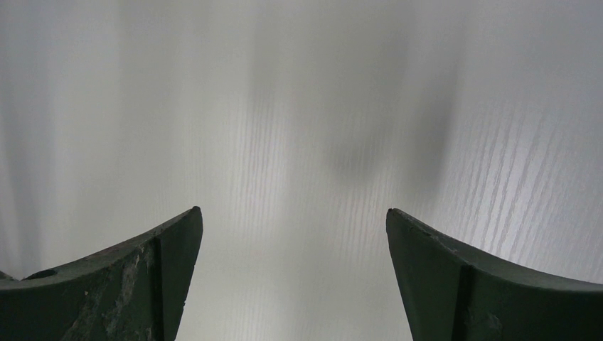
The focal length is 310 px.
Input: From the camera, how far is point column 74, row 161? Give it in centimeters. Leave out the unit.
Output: 37.4
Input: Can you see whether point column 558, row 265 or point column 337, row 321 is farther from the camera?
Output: point column 337, row 321
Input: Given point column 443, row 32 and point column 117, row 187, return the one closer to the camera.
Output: point column 443, row 32
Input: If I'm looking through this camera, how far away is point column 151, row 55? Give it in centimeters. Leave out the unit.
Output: 29.5
